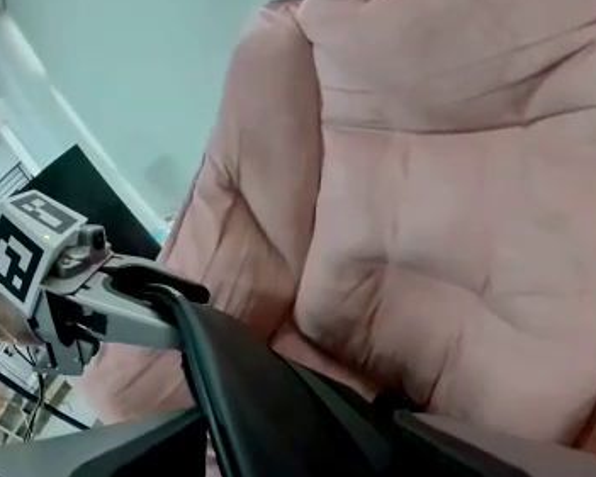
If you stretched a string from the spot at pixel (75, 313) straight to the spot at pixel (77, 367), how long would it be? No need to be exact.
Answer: 6 cm
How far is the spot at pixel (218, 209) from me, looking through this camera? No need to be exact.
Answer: 35 cm
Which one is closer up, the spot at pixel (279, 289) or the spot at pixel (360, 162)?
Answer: the spot at pixel (360, 162)
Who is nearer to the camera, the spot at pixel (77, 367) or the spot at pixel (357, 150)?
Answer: the spot at pixel (77, 367)
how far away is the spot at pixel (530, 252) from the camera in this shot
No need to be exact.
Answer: 16 cm
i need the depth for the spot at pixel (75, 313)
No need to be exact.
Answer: 16 cm
